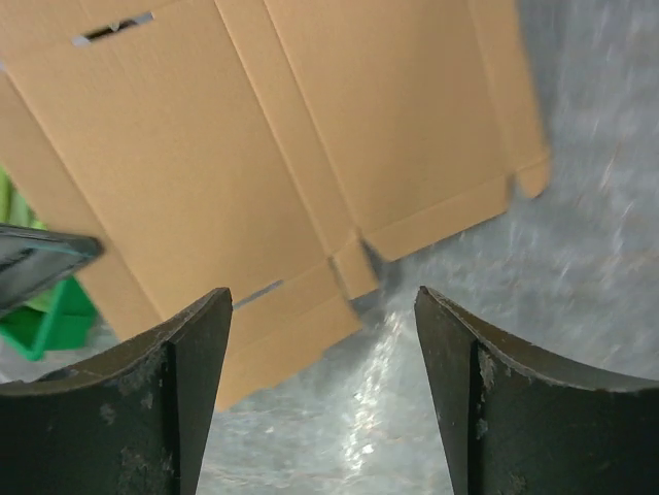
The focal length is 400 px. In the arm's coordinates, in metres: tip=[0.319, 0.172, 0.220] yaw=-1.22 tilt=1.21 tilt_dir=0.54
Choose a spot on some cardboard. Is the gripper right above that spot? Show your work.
Cardboard: at (234, 141)
Spot straight below the gripper: (437, 333)
Gap right in the picture ≈ -0.091 m
Gap up in the picture ≈ 0.118 m
Picture right, in the arm's axes = (cos(yaw), sin(yaw)) = (cos(-1.22), sin(-1.22)) = (0.344, -0.939)
Picture up, in the arm's axes = (-sin(yaw), cos(yaw)) = (0.939, 0.344)
Move = gap right × picture right + gap up × picture up = -0.091 × (0.344, -0.939) + 0.118 × (0.939, 0.344) = (0.079, 0.126) m
Goal = tip + move = (0.319, 0.172) + (0.079, 0.126) = (0.398, 0.298) m
Length of the move = √(0.079² + 0.126²) = 0.149 m
Lined up (within 0.02 m)? 0.149 ≥ 0.02, so no
